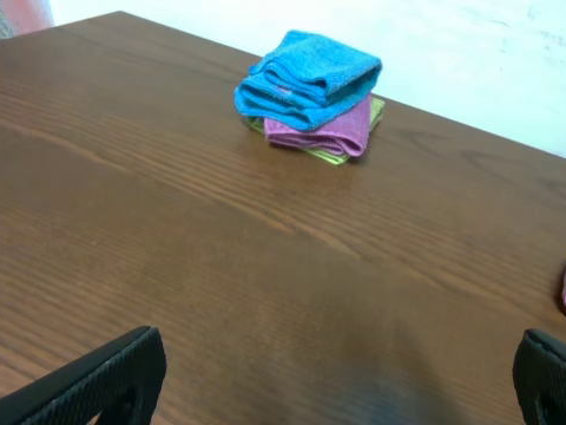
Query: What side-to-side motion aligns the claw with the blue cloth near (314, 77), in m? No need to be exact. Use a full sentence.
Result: The side offset from the fingertips to the blue cloth near (314, 77) works out to 0.02m left.
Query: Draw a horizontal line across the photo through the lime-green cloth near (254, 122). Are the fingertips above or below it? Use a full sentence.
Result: In the photo, the fingertips are below the lime-green cloth near (254, 122).
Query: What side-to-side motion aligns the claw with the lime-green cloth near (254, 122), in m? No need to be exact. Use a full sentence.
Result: The side offset from the fingertips to the lime-green cloth near (254, 122) works out to 0.09m left.
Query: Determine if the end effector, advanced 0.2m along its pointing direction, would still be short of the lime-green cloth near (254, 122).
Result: yes
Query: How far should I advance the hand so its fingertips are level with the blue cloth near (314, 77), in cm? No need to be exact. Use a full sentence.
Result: Along where the gripper points, the separation between its tips and the blue cloth near (314, 77) is 33cm.
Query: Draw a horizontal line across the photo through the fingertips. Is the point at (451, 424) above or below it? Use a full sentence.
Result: The point at (451, 424) appears below the fingertips in the photo.
